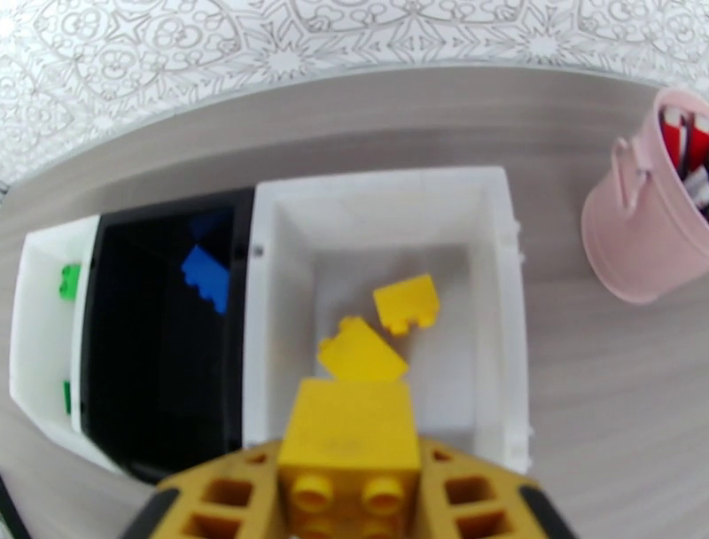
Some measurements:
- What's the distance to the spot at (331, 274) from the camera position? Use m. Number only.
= 0.24
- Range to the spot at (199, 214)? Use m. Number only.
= 0.19
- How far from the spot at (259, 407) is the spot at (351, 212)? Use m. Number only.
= 0.11
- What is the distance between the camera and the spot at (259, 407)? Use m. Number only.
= 0.15
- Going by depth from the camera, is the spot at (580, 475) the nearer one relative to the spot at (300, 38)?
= yes
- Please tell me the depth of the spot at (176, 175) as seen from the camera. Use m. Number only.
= 0.29
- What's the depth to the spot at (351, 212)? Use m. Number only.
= 0.19
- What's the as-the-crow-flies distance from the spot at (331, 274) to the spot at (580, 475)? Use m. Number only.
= 0.22
